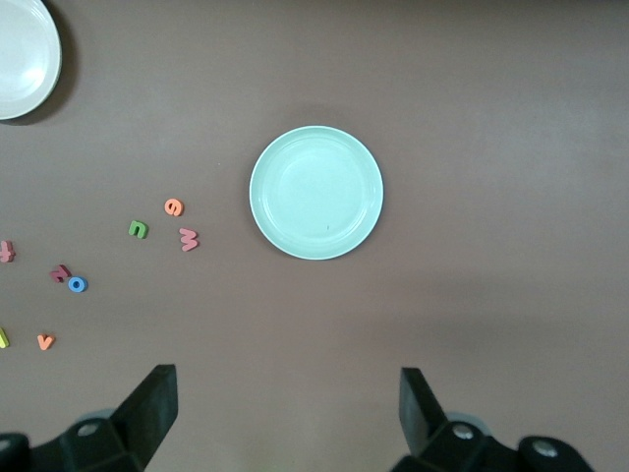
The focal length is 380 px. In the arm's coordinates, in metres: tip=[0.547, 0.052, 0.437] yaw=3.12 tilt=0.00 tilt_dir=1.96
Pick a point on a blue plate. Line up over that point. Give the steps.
Blue plate: at (315, 187)
Spot straight below the gripper: (306, 242)
Error right in the picture ≈ 0.015 m
Error up in the picture ≈ 0.084 m
Picture right, in the arm's axes = (cos(yaw), sin(yaw)) = (cos(3.12), sin(3.12)) = (-1.000, 0.022)
Picture up, in the arm's axes = (-sin(yaw), cos(yaw)) = (-0.022, -1.000)
Move = error right × picture right + error up × picture up = 0.015 × (-1.000, 0.022) + 0.084 × (-0.022, -1.000) = (-0.017, -0.084) m
Goal = tip + move = (0.547, 0.052) + (-0.017, -0.084) = (0.530, -0.032) m
Length of the move = √((-0.017)² + (-0.084)²) = 0.086 m
Lined up before the move (within 0.02 m)? 0.086 ≥ 0.02, so no
